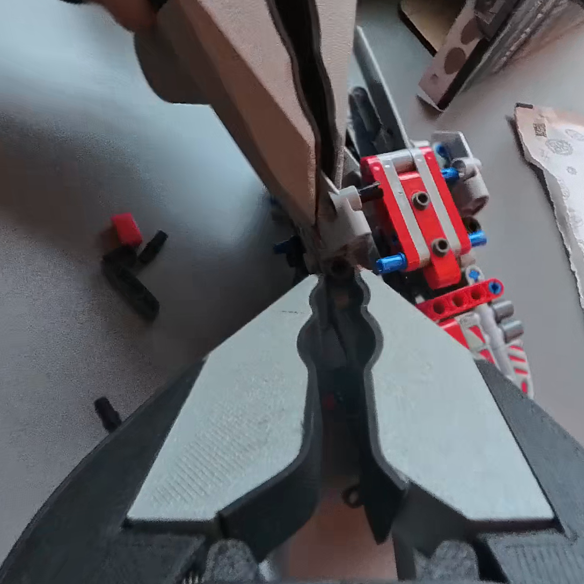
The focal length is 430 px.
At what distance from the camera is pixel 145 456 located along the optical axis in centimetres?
7.5

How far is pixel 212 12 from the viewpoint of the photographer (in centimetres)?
10.4

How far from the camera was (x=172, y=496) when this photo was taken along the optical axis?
6.7 cm

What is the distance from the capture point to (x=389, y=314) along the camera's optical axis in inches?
4.31

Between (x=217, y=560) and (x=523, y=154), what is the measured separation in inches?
13.39

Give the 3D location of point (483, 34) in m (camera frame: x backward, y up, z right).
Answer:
(-0.254, 0.150, 0.115)

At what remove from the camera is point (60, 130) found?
0.22m

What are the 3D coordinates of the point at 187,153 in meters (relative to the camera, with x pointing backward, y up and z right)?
(-0.231, 0.068, -0.050)

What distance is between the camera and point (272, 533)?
0.07 metres

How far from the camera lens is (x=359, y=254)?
0.14 m

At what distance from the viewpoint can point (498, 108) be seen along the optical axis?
0.32 meters

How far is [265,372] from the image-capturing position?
0.09m

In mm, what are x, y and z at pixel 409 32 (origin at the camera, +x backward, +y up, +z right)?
(-325, 189, 90)
